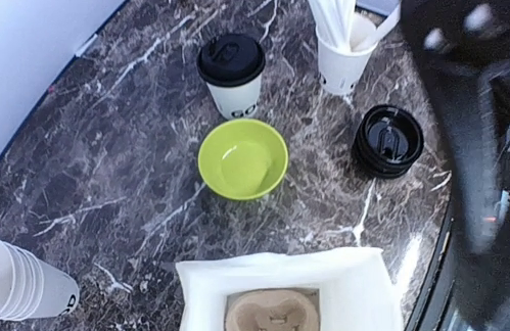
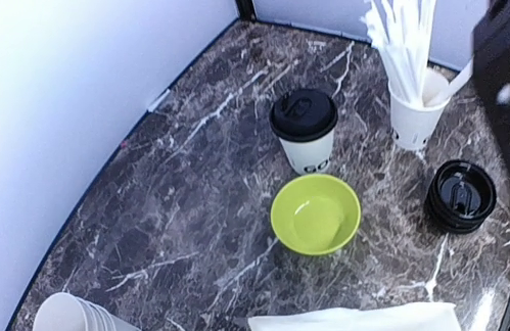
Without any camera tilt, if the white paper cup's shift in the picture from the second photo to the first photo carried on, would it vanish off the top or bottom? top
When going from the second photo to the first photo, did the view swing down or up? down
